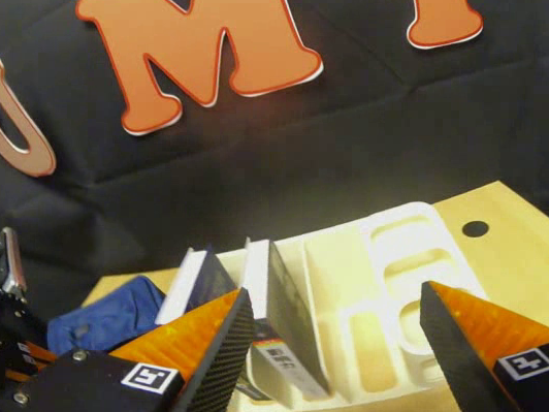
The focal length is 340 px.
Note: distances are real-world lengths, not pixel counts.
- the point at x=98, y=235 ↔ the point at x=203, y=140 distance: 40cm.
- the point at x=336, y=87 ↔ the point at x=478, y=102 distance: 28cm.
- depth separation the point at x=385, y=41 to the point at x=98, y=235: 27cm.
- depth of the point at x=341, y=21: 42cm.
